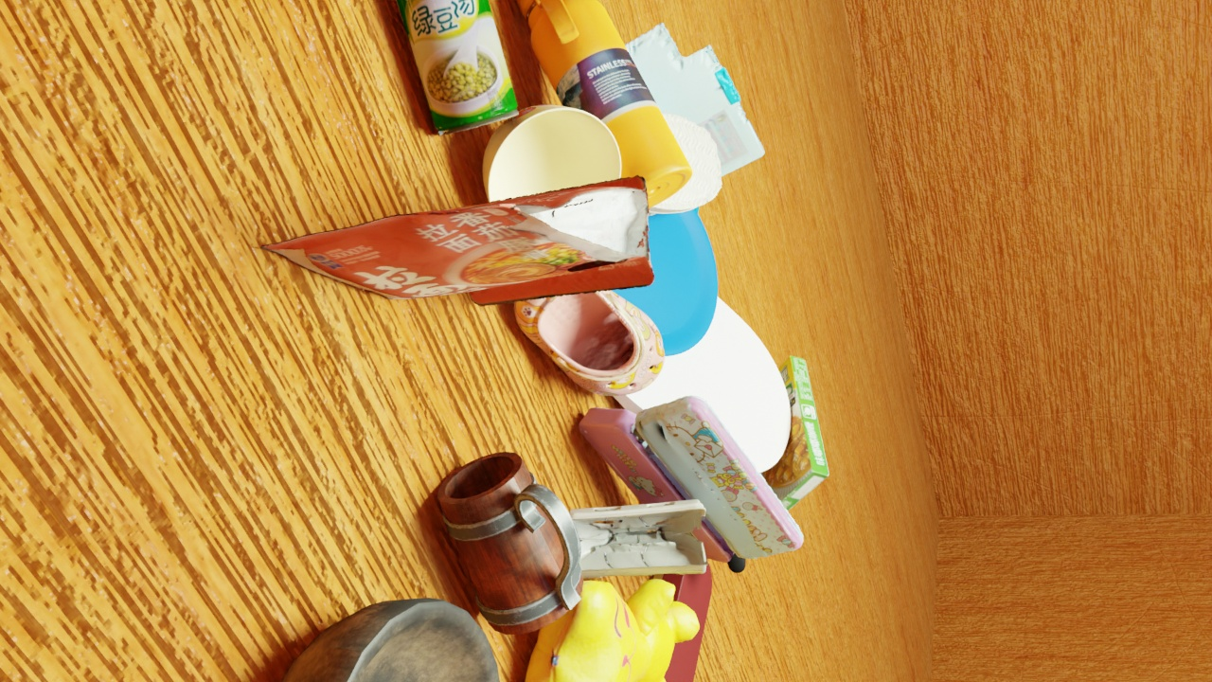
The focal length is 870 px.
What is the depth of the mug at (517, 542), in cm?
63.1
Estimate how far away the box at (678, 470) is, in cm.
83.2
